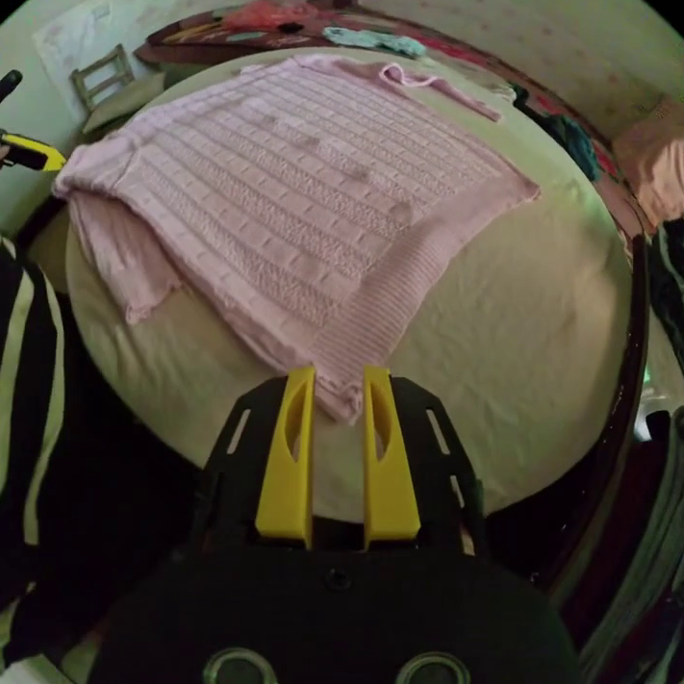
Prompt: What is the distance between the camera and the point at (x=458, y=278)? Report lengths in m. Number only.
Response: 0.260

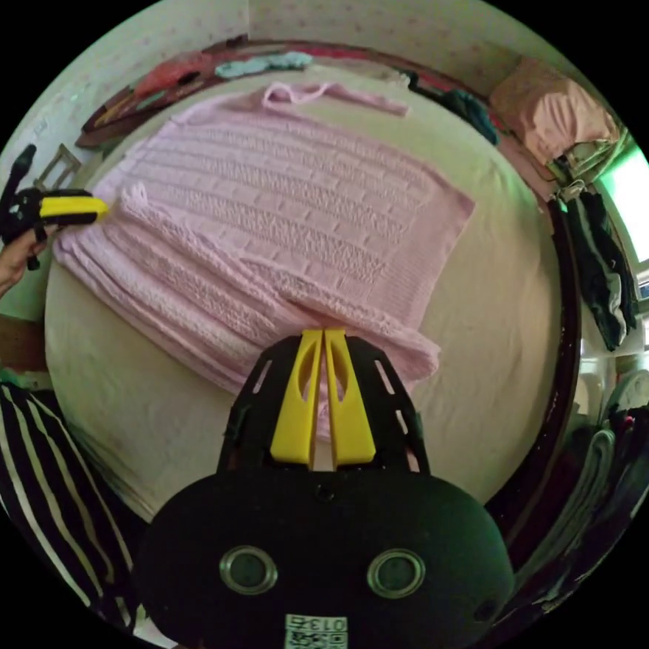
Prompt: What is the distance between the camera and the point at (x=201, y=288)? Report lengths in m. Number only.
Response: 0.155

